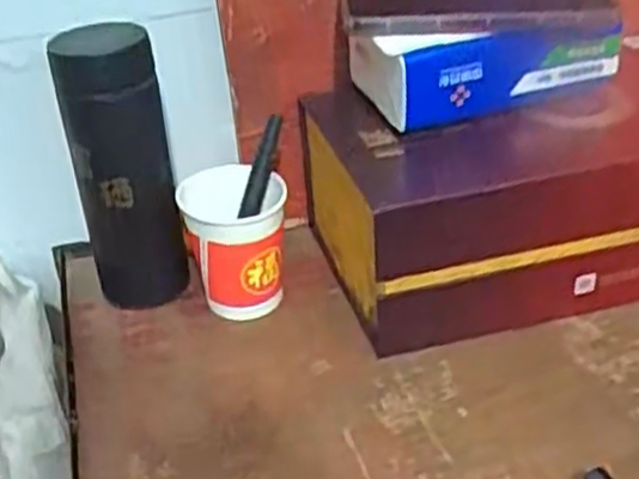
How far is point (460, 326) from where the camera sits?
21.78 inches

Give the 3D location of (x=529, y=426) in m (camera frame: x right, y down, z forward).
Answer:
(0.118, 0.105, 0.486)

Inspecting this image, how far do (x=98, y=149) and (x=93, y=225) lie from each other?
0.05 meters

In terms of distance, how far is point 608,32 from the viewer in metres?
0.56

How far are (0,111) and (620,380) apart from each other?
1.442 feet

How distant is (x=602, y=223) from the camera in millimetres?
533

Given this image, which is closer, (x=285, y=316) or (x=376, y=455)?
(x=376, y=455)

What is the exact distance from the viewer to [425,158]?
577 mm

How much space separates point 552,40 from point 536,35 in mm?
11

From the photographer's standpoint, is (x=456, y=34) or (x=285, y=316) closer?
(x=456, y=34)

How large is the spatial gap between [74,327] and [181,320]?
0.07 metres

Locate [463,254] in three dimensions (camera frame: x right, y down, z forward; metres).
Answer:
(0.086, 0.009, 0.518)

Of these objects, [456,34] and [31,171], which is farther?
[31,171]

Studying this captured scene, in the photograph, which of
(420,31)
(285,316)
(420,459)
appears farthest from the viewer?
(285,316)

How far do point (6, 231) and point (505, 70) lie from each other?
1.240 feet

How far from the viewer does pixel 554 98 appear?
0.58 m

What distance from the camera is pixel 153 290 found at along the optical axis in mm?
613

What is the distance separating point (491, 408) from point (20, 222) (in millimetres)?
369

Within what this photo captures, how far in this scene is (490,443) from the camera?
474mm

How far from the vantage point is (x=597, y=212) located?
527 millimetres

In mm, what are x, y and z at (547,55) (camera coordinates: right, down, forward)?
(142, -115, 550)

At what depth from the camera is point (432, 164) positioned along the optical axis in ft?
1.90

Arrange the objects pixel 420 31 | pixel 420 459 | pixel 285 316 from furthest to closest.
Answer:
1. pixel 285 316
2. pixel 420 31
3. pixel 420 459
